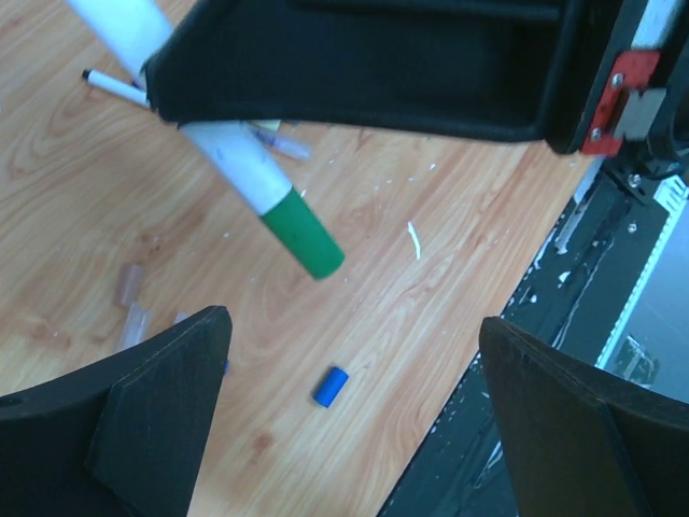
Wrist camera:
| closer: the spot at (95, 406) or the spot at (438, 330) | The spot at (95, 406) |
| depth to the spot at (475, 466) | 407 mm |
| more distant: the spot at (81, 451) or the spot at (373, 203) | The spot at (373, 203) |
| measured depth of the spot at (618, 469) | 69 mm |
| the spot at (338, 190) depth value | 394 mm |
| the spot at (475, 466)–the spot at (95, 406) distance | 400 mm |
